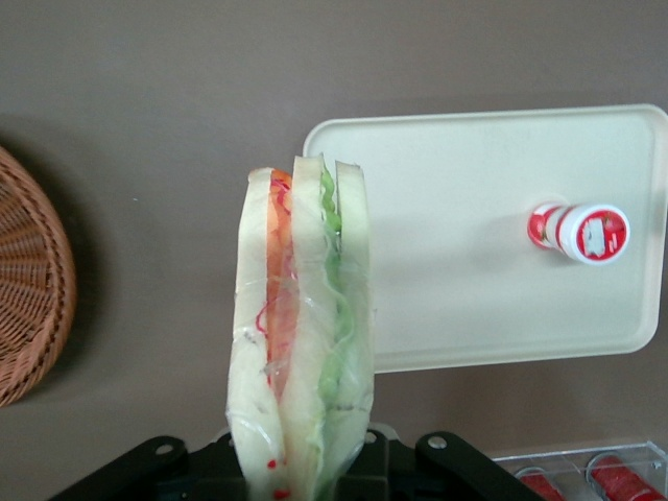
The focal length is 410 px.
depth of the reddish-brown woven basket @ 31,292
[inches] 15.8 inches
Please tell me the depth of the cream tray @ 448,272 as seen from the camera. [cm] 43.3 centimetres
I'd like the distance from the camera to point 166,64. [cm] 38.4 centimetres
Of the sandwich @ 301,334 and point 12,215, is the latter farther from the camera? yes
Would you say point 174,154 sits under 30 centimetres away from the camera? no
